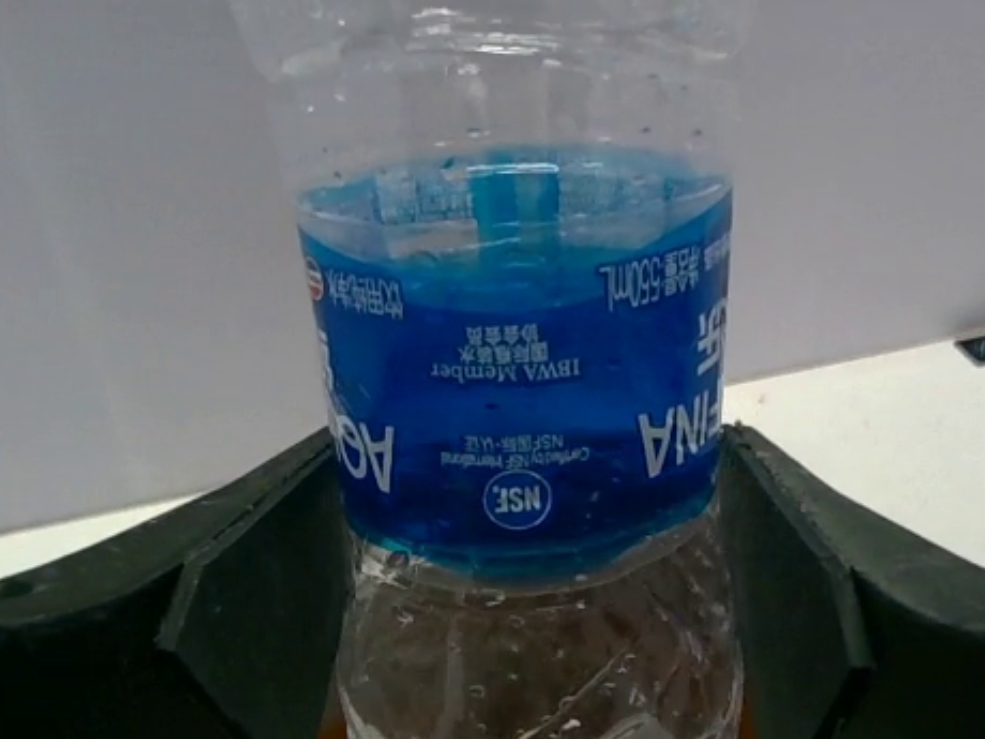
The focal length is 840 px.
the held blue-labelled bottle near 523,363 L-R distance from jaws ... 0.1 cm to the left
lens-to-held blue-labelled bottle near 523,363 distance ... 11.6 cm
